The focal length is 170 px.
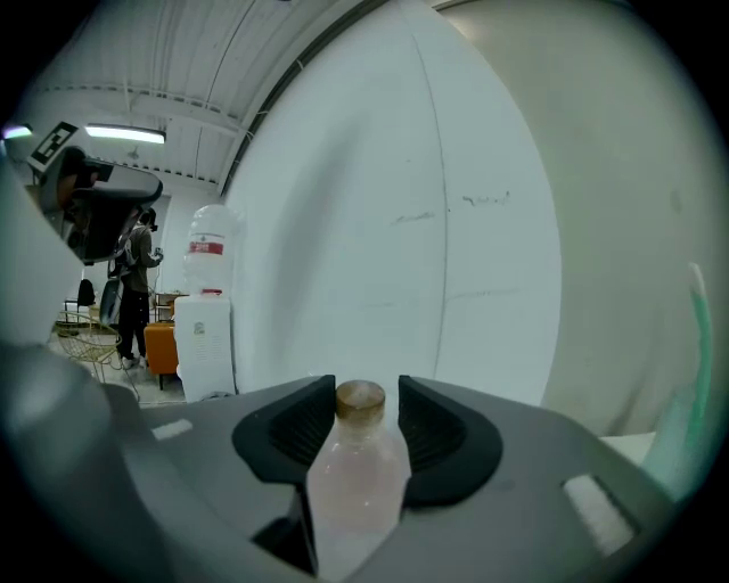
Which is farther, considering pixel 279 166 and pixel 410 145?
pixel 279 166

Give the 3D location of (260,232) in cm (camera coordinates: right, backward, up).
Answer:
(-36.1, -51.4, 20.0)

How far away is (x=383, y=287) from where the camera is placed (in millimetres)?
193

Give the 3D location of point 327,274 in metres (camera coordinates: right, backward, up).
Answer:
(-0.060, -0.259, 0.025)

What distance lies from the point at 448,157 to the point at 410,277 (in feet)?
0.45

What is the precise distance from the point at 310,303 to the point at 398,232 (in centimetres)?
18.8

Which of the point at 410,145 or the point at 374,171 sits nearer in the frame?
the point at 410,145

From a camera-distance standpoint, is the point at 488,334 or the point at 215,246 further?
the point at 215,246

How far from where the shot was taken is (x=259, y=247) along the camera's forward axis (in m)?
0.51

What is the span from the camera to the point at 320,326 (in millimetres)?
266

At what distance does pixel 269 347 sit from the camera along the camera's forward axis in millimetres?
415

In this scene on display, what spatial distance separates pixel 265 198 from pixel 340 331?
0.57 meters

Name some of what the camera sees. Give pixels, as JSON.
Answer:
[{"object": "small clear bottle", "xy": [357, 477]}]

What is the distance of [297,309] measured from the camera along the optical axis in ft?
1.03

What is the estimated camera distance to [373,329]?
20.0cm

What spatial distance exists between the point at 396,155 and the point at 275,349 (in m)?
0.47

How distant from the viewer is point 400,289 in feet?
0.59

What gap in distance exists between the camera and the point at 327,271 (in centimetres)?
25.9
